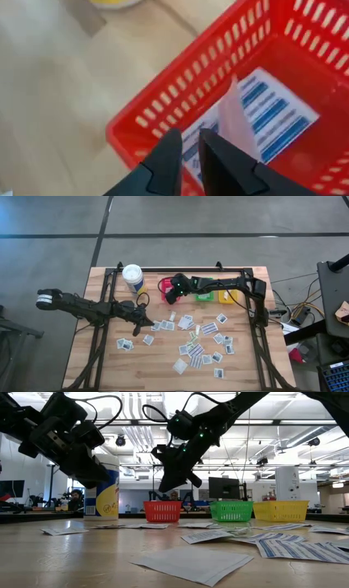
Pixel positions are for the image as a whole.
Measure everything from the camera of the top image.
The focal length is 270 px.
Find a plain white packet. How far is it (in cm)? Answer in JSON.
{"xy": [232, 111], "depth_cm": 19.1}
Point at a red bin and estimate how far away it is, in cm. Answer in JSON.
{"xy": [295, 57], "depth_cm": 19.4}
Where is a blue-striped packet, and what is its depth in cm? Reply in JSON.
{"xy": [269, 111], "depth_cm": 18.4}
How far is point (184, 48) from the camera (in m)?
0.225
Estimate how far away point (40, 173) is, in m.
0.223
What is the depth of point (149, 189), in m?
0.061
